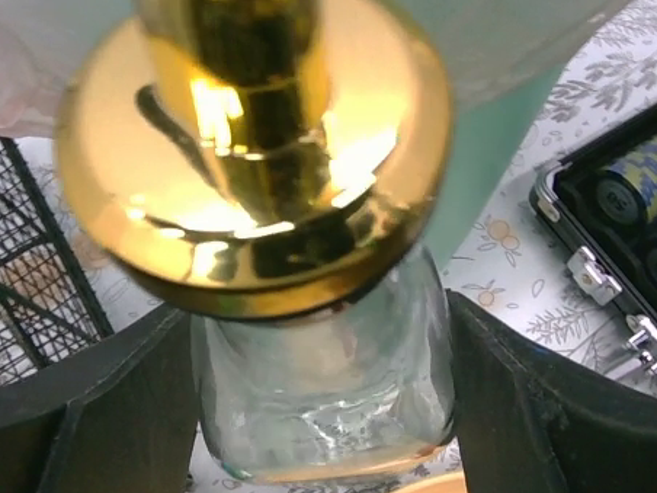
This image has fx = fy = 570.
The actual distance between the spot at [484, 448] and the spot at [53, 471] is close to 0.08m.
The spot at [44, 173] appears at a camera distance of 0.35m.
Looking at the spot at [25, 383] and the spot at [484, 448], the one further back is the spot at [484, 448].
The distance between the lens and the spot at [53, 471] is 0.07m.
The scene depth at the spot at [356, 179] is 0.08m.
